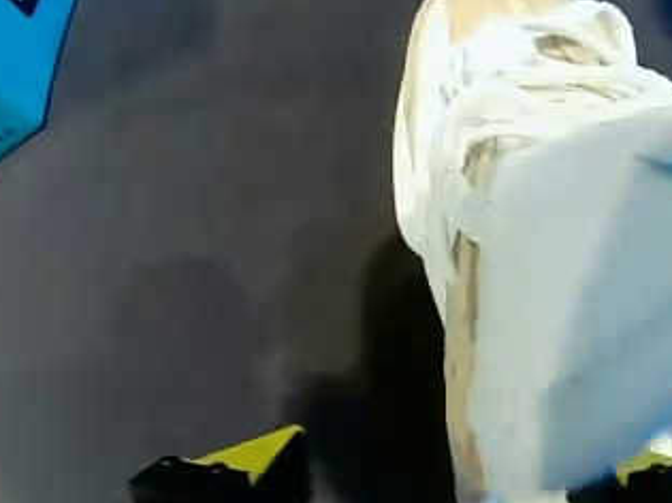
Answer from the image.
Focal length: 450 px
Comparing the point at column 391, row 359 with the point at column 323, row 28, the nearer to the camera is the point at column 391, row 359.
The point at column 376, row 22 is at a depth of 0.217 m.
From where the picture was taken, the point at column 259, row 246 is about 0.204 m away.
Comparing the point at column 438, row 459 and the point at column 112, row 474, the smaller distance from the camera belongs to the point at column 438, row 459.
The estimated depth of the point at column 338, row 299 from the camera is 0.190 m.
